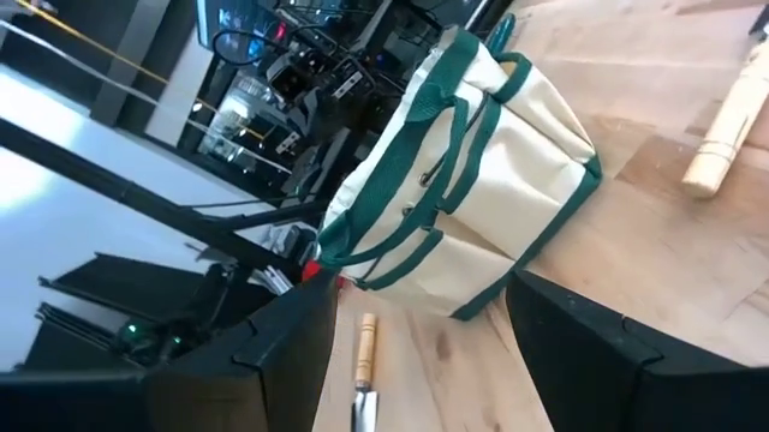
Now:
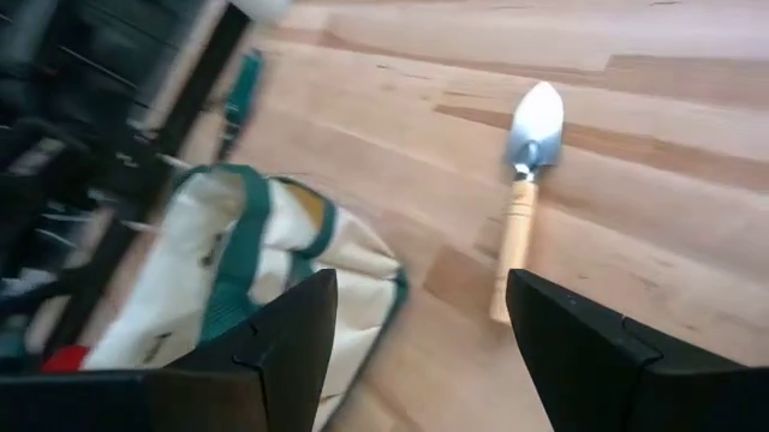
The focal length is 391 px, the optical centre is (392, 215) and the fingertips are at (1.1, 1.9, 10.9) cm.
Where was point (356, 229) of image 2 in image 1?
[548, 93]
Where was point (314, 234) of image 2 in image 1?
[504, 80]
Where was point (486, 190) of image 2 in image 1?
[718, 73]
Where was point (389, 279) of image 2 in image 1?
[580, 162]
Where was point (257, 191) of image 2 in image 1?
[465, 38]
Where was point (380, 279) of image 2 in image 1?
[569, 156]
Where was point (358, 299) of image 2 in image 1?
[542, 159]
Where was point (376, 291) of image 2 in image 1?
[563, 163]
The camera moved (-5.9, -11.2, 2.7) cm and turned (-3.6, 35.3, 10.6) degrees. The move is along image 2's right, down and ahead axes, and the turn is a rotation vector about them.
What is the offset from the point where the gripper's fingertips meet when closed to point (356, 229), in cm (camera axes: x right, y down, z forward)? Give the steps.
Same point in image 1: (548, 93)
Lens distortion: small
Corrected for the turn = (548, 93) rotated by (3.6, -35.3, -10.6) degrees = (272, 65)
Shift in y = 65 − 229 = -164 px
Pixels from centre = 65 − 215 = -150 px
Depth = (focal length × move down − pixels from centre × move ahead) / shift = (391 × (-11.2) − (-150) × 2.7) / (-164) = (-4379.2 − (-405)) / (-164) = -3974.2 / (-164) = 24.2 cm
Right of the camera = (x − centre x) × depth / focal length = (356 − 392) × 24.2 / 391 = -2.2 cm
Down from the camera = (y − centre y) × depth / focal length = (229 − 215) × 24.2 / 391 = 0.9 cm
From the fingertips = (right, down, depth) − fingertips = (-2.2, 0.9, 24.2) − (1.1, 1.9, 10.9) = (-3.3, -1.0, 13.3) cm
Between the fingers? no
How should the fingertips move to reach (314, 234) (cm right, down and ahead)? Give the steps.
Same point in image 1: (504, 80)
Lens distortion: small
Corrected for the turn = (504, 80) rotated by (3.6, -35.3, -10.6) degrees = (224, 50)
Shift in y = 50 − 234 = -184 px
Pixels from centre = 50 − 215 = -165 px
Depth = (focal length × move down − pixels from centre × move ahead) / shift = (391 × (-11.2) − (-165) × 2.7) / (-184) = (-4379.2 − (-445.5)) / (-184) = -3933.7 / (-184) = 21.4 cm
Right of the camera = (x − centre x) × depth / focal length = (314 − 392) × 21.4 / 391 = -4.3 cm
Down from the camera = (y − centre y) × depth / focal length = (234 − 215) × 21.4 / 391 = 1.0 cm
From the fingertips = (right, down, depth) − fingertips = (-4.3, 1.0, 21.4) − (1.1, 1.9, 10.9) = (-5.4, -0.9, 10.5) cm
Between the fingers? no
